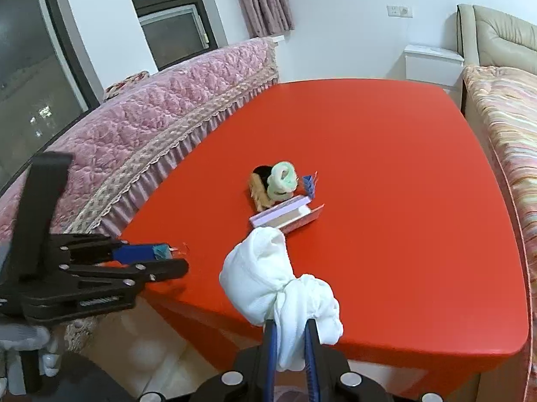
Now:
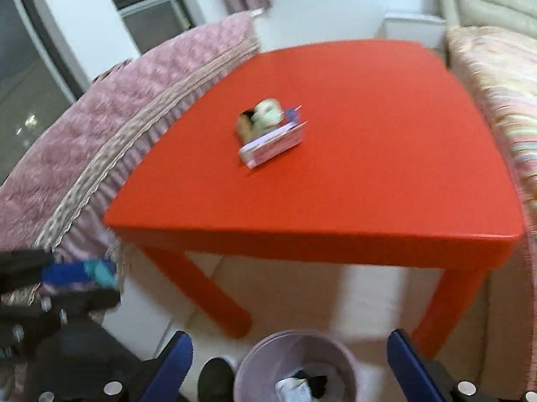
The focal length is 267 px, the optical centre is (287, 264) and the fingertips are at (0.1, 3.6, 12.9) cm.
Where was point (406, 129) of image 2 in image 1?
[424, 211]
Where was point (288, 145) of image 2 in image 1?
[302, 222]
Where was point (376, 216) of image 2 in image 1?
[386, 324]
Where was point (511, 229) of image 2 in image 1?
[514, 342]
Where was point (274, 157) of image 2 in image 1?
[286, 234]
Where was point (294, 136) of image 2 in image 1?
[310, 213]
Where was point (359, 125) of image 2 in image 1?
[377, 201]
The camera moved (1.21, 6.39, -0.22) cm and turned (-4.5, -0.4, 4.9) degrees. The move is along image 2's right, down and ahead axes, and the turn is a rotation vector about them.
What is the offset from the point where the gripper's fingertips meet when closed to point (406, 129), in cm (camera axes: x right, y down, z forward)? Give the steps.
In image 1: (424, 211)
Lens distortion: too large to triangulate
Depth: about 25.3 cm
Right of the camera: about 13.5 cm
Down from the camera: about -15.4 cm
From the fingertips = (right, down, depth) - fingertips = (13.5, -15.4, 25.3) - (0.1, 3.6, 12.9) = (13.4, -19.0, 12.4) cm
Would closing now pinch that exact spot? no
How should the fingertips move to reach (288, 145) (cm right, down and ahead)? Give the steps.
In image 1: (302, 222)
Lens distortion: too large to triangulate
Depth: about 27.1 cm
Right of the camera: about 0.1 cm
Down from the camera: about -13.1 cm
From the fingertips = (right, down, depth) - fingertips = (0.1, -13.1, 27.1) - (0.1, 3.6, 12.9) = (0.0, -16.7, 14.2) cm
Would closing now pinch that exact spot? no
